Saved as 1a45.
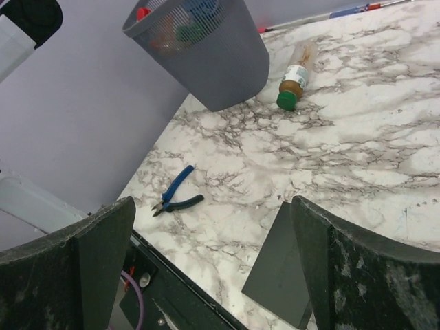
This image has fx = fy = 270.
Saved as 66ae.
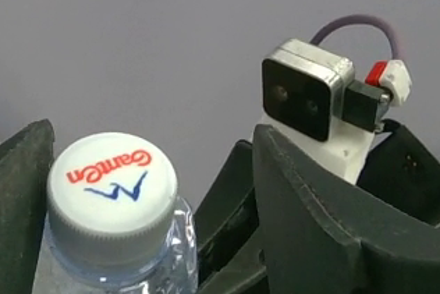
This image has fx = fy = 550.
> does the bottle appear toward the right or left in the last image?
left
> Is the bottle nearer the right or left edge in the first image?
right
